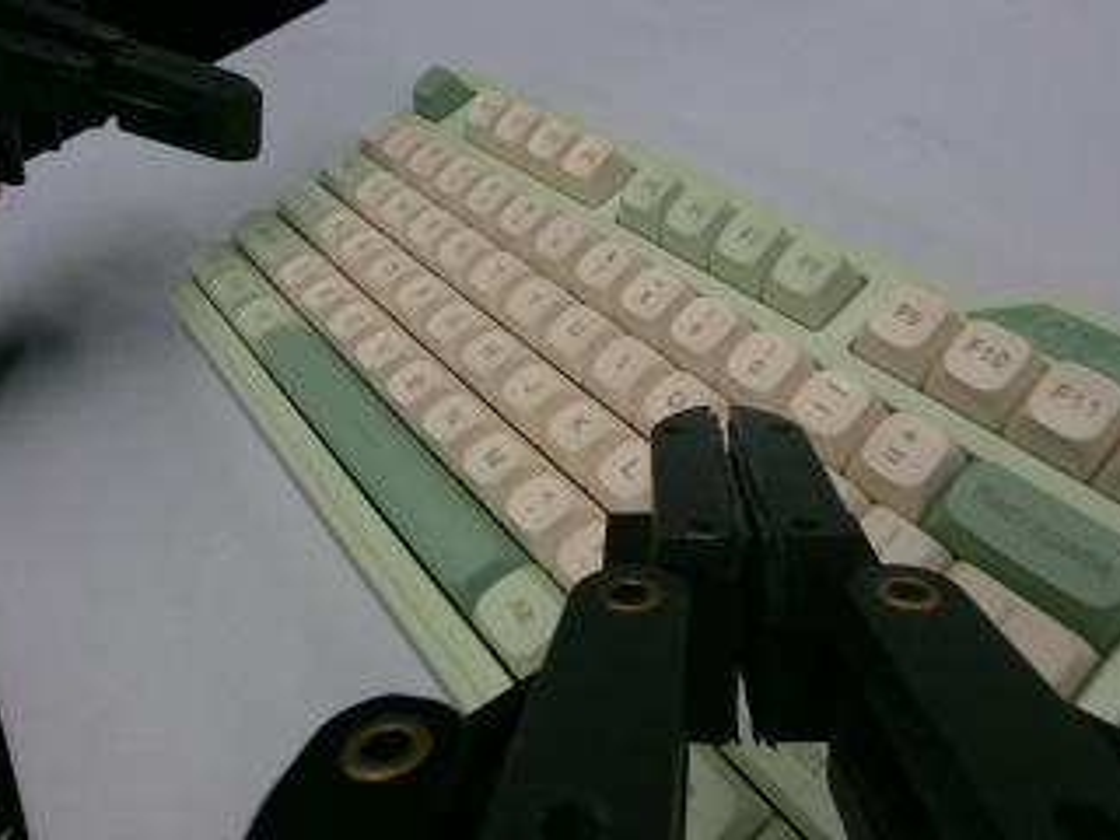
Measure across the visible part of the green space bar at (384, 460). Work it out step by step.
True span ≈ 1.7 cm
Endpoints: (357, 485), (412, 436)
Apparent span = √((412 − 357)² + (485 − 436)²) = 74 px
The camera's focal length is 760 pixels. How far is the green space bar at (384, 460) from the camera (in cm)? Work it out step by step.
Depth = focal length × true span ÷ apparent span = 760 × 1.7 ÷ 74 = 17.5 cm
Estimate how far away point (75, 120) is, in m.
0.23
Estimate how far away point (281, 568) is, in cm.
20.7
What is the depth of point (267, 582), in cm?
20.6
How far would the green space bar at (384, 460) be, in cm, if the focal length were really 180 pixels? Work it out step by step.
Depth = focal length × true span ÷ apparent span = 180 × 1.7 ÷ 74 = 4.1 cm
